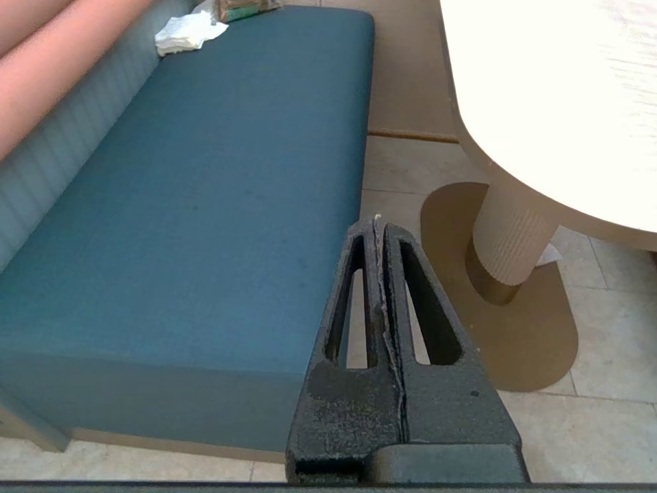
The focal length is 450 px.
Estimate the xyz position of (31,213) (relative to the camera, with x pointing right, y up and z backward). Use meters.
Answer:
(-0.455, 0.051, -0.690)

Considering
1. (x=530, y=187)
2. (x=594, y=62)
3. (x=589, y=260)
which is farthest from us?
(x=589, y=260)

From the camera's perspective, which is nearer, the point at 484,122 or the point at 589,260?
the point at 484,122

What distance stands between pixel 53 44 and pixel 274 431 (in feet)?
2.160

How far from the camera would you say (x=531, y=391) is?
104.5 centimetres

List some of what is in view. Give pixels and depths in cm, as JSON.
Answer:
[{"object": "bench seat", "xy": [183, 206], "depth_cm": 73.4}]

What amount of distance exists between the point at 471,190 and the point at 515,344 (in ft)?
1.886

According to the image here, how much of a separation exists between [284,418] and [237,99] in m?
0.657

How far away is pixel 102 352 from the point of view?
1.821ft

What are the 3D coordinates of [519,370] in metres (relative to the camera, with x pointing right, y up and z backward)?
(0.464, -0.300, -1.072)

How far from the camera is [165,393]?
24.69 inches

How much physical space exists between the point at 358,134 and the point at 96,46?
47.4cm

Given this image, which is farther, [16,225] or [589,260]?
[589,260]

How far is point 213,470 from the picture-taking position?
89.8 cm

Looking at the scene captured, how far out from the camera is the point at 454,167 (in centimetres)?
160.2

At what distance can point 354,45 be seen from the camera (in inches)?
45.75

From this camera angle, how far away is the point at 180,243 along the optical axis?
68.0 cm

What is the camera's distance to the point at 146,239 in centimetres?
68.5
